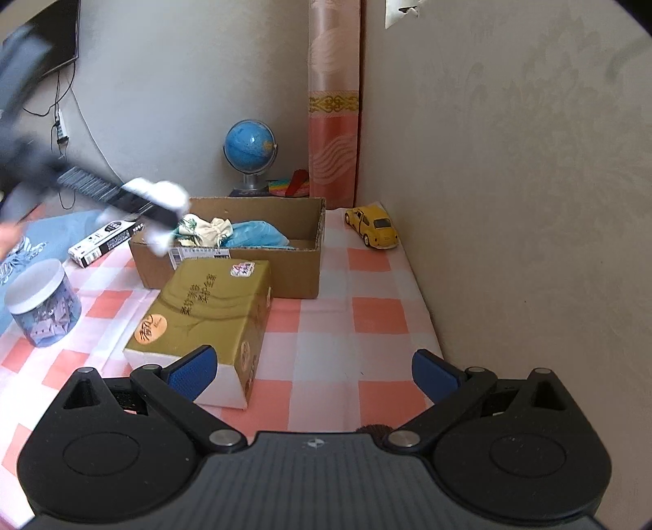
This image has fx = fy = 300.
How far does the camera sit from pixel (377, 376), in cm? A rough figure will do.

Around 25 cm.

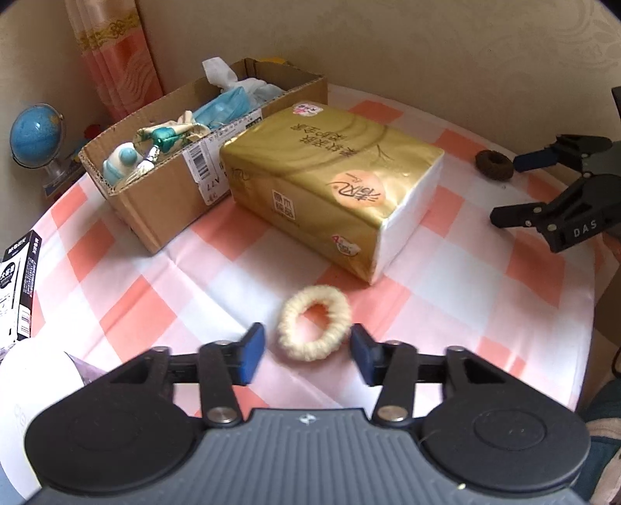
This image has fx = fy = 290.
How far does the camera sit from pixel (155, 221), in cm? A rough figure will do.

Around 20 cm.

